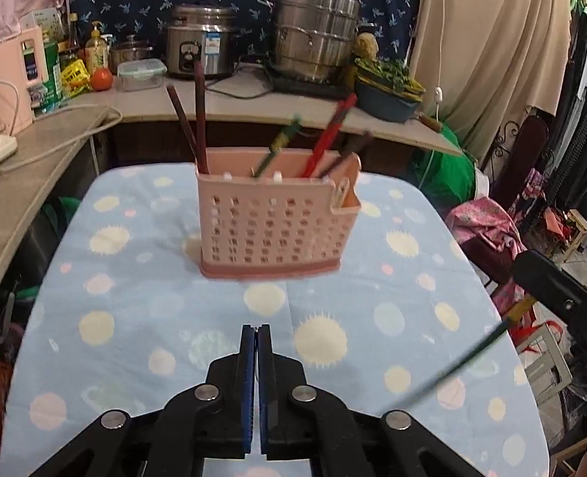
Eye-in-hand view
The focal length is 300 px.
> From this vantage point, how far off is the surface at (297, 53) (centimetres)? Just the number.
80.8
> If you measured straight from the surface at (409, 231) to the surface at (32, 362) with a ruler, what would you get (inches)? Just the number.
23.6
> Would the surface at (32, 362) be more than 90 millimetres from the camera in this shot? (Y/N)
Y
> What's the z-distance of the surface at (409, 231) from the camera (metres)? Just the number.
0.515
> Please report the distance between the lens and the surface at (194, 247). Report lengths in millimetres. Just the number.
398
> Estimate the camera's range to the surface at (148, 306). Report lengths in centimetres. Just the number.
31.7
